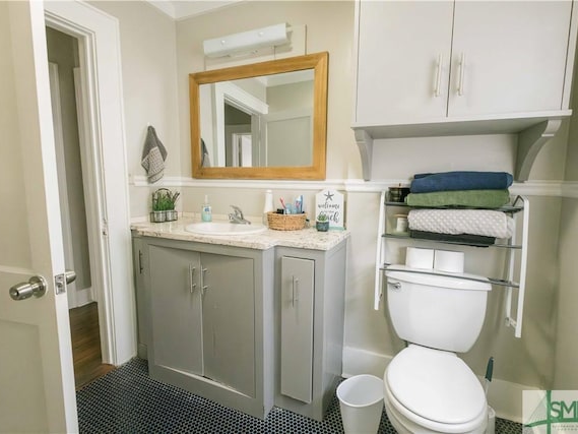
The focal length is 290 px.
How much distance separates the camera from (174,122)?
223cm

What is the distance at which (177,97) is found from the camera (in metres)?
2.23

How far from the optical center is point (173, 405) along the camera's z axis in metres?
1.64

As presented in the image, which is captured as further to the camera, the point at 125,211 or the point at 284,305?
the point at 125,211

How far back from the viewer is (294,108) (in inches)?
72.2

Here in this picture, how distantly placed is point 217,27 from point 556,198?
7.34 ft

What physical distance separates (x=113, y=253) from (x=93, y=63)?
1099mm

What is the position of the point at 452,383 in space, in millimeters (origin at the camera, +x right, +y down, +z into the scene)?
(634, 644, 1112)

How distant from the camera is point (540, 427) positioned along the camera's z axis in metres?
1.34

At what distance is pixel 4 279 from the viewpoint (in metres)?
0.88

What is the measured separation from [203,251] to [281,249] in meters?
0.42

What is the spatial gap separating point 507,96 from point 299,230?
3.73 feet

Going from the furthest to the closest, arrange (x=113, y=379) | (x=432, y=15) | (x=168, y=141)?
(x=168, y=141) > (x=113, y=379) > (x=432, y=15)

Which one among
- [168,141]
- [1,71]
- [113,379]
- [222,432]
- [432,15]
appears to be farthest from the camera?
[168,141]

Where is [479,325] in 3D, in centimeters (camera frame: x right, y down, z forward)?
(89, 51, 133)

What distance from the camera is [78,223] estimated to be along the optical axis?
2.76m

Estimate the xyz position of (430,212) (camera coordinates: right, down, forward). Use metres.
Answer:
(0.69, -0.02, 1.40)

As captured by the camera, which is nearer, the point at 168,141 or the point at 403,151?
the point at 403,151

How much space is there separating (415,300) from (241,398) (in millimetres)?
1040

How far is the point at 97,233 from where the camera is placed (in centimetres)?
186

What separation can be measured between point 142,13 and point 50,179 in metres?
1.71

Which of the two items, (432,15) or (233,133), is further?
(233,133)

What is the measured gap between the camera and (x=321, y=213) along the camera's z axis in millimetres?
1772
